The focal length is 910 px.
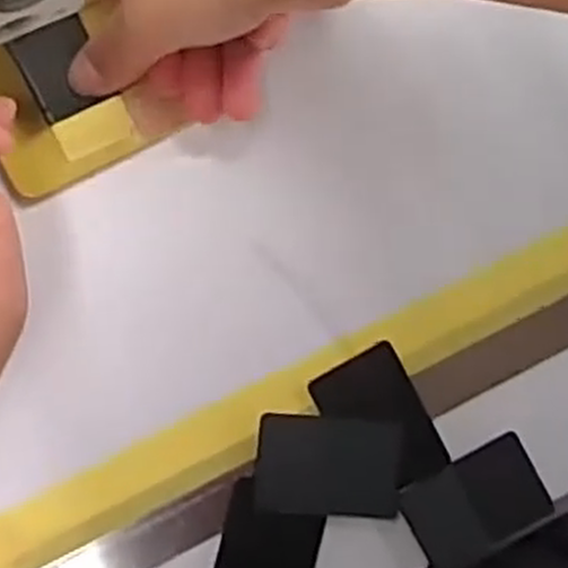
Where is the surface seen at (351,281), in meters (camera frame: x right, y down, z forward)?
(0.025, -0.001, 0.333)

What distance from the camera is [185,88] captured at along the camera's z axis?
0.30m

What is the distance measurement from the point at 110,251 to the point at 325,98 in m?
0.10

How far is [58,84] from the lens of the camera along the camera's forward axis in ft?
1.04

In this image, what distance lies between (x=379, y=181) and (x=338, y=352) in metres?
0.07

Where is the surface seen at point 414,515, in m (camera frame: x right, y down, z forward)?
(0.048, 0.085, 0.334)

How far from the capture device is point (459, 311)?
336 mm

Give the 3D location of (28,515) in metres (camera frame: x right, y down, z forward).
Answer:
(-0.088, 0.080, 0.315)

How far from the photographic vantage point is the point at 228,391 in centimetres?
33.1

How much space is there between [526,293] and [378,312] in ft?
0.19

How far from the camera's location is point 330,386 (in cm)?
33.3

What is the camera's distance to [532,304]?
1.127ft

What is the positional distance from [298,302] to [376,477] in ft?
0.23

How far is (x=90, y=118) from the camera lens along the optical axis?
31.5cm

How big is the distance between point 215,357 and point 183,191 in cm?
6.1

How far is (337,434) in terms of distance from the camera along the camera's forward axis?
331 millimetres

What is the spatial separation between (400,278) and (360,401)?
0.156 feet

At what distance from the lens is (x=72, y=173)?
1.033ft
